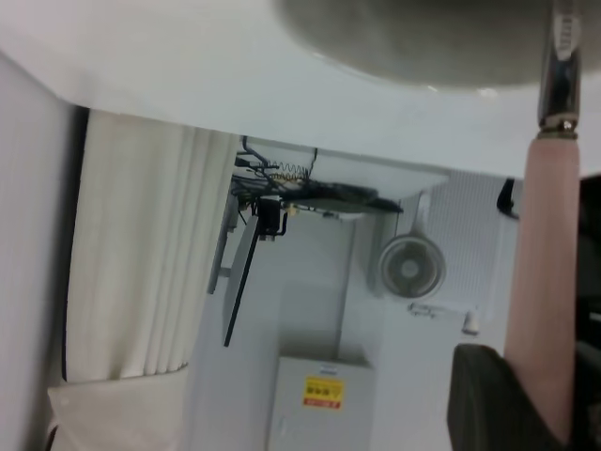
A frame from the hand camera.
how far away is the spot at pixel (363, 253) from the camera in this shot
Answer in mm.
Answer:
The distance between the lens and the spot at pixel (363, 253) is 2191 mm.
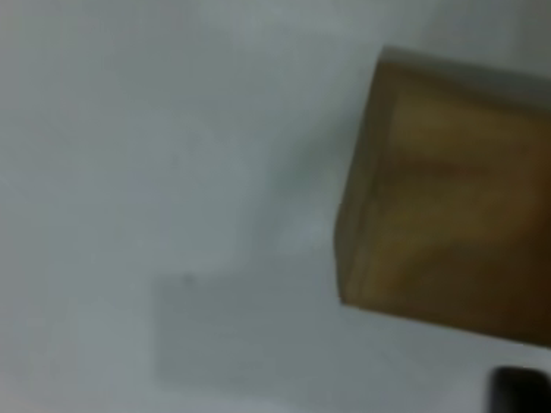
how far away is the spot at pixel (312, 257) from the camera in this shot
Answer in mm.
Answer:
The distance between the lens and the spot at pixel (312, 257) is 158 mm.
